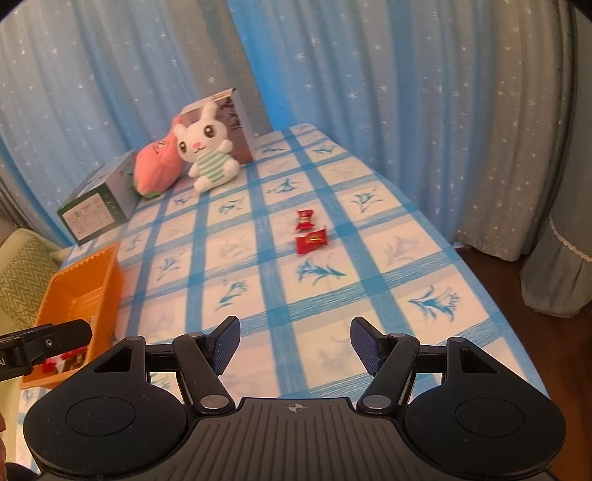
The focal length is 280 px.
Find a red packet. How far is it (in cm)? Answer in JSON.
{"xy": [315, 239], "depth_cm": 38.4}
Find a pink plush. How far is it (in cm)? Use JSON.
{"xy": [159, 162], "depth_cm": 62.0}
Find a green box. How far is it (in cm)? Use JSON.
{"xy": [103, 202], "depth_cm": 57.5}
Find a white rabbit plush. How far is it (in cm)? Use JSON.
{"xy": [204, 145], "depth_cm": 54.3}
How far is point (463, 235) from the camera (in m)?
1.161
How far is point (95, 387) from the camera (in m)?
0.052
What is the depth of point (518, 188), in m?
0.845
